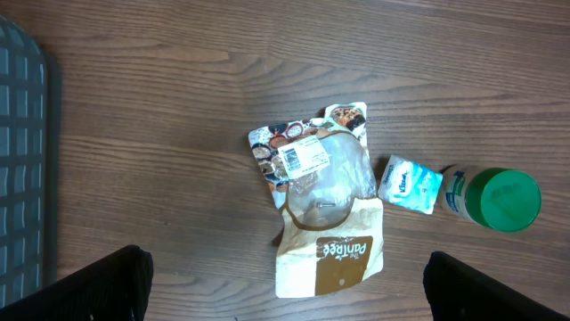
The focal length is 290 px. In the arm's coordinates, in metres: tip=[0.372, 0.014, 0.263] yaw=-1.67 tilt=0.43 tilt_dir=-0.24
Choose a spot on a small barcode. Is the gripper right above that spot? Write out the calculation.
Small barcode: pixel (294, 165)
Where the gripper would land: (271, 183)
Offset right in the image ≈ 0.024 m
Offset up in the image ≈ 0.022 m
Image right, in the arm's axes = (cos(yaw), sin(yaw)) = (cos(-1.67), sin(-1.67)) = (-0.099, -0.995)
Image up, in the arm's axes = (-sin(yaw), cos(yaw)) = (0.995, -0.099)
Move = offset right × image right + offset up × image up = 0.024 × (-0.099, -0.995) + 0.022 × (0.995, -0.099) = (0.020, -0.026) m
Target = tip + move = (0.372, 0.014) + (0.020, -0.026) = (0.392, -0.012) m
Distance to move = √(0.020² + (-0.026)²) = 0.033 m
Lined up (within 0.02 m)? 0.033 ≥ 0.02, so no
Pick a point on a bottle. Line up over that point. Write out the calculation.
Bottle: pixel (492, 195)
Where the gripper would land: (271, 183)
Offset right in the image ≈ 0.224 m
Offset up in the image ≈ -0.006 m
Image right, in the arm's axes = (cos(yaw), sin(yaw)) = (cos(-1.67), sin(-1.67)) = (-0.099, -0.995)
Image up, in the arm's axes = (-sin(yaw), cos(yaw)) = (0.995, -0.099)
Move = offset right × image right + offset up × image up = 0.224 × (-0.099, -0.995) + (-0.006) × (0.995, -0.099) = (-0.028, -0.222) m
Target = tip + move = (0.372, 0.014) + (-0.028, -0.222) = (0.344, -0.208) m
Distance to move = √((-0.028)² + (-0.222)²) = 0.224 m
Lined up before moving (within 0.02 m)? 0.224 ≥ 0.02, so no
